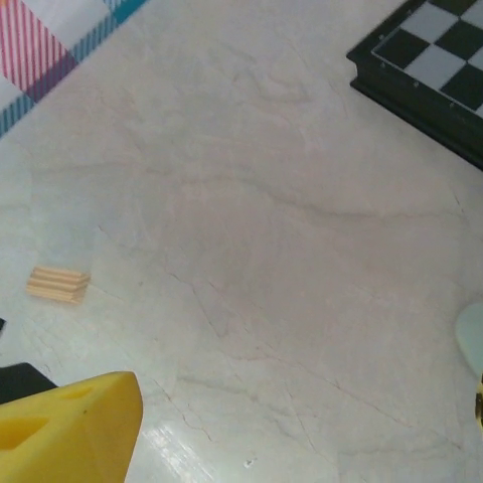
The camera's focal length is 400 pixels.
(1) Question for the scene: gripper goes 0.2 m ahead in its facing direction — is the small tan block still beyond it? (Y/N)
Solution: Y
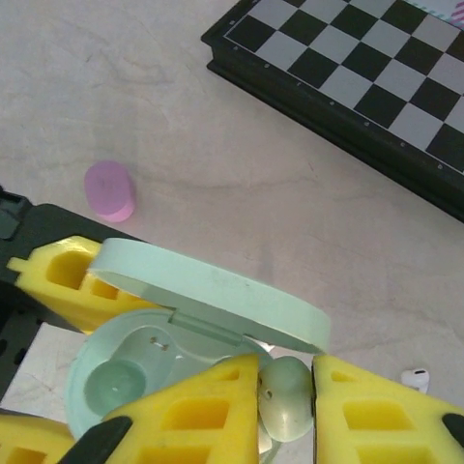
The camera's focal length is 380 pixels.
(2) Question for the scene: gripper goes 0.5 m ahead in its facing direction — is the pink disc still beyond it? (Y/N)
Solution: N
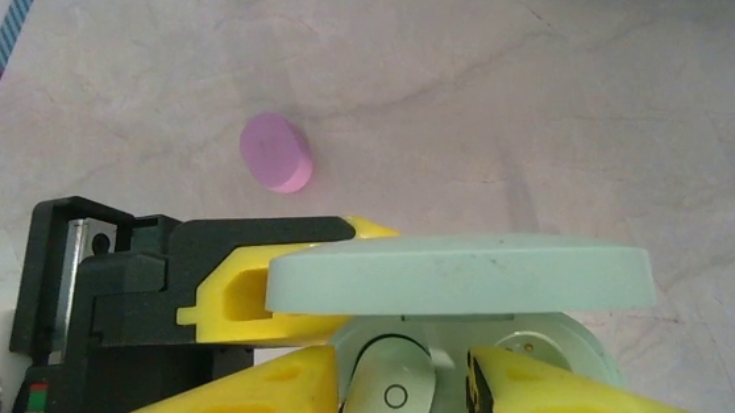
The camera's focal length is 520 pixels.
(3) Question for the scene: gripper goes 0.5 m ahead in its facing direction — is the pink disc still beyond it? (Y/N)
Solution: N
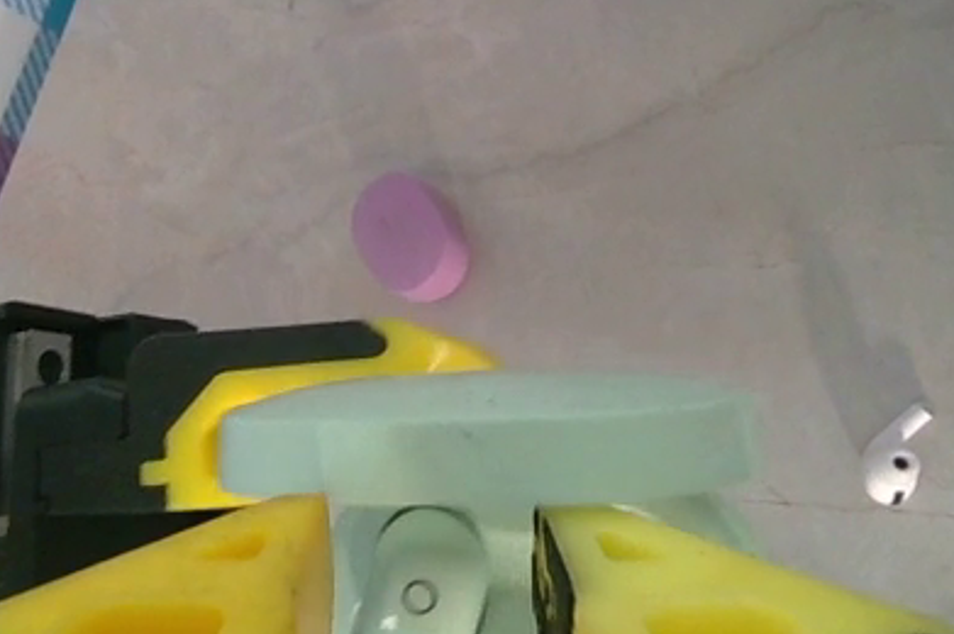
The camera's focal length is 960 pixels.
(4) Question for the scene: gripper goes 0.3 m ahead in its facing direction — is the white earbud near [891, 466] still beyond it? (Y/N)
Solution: N
